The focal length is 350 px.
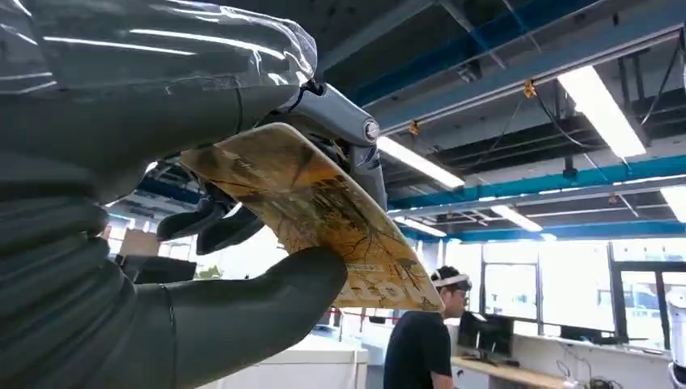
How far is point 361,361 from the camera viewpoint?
0.449m

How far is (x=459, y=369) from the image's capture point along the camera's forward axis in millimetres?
2218
